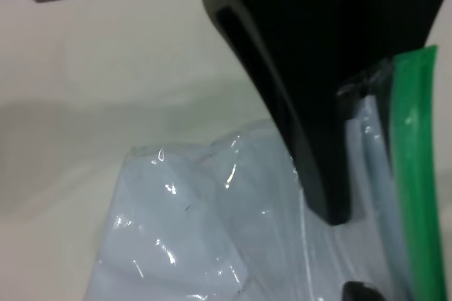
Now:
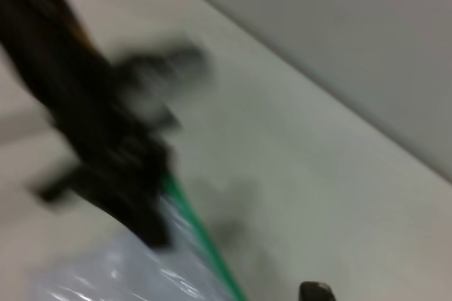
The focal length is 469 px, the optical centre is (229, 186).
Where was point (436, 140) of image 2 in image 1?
out of view
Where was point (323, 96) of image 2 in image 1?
out of view
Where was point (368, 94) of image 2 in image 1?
out of view
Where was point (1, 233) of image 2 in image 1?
[112, 155]
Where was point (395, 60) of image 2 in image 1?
out of view
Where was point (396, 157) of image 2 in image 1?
out of view
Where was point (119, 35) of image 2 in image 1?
out of view
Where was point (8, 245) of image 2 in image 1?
[119, 175]
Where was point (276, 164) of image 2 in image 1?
out of view
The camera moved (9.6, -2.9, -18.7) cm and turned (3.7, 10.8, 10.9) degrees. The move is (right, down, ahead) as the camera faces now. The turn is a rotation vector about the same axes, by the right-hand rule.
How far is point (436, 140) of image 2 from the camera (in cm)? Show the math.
Same point in image 1: out of view, so can't triangulate
Estimated depth ~ 46.5 cm
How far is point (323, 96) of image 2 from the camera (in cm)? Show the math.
Same point in image 1: out of view, so can't triangulate
Estimated depth ~ 52.9 cm
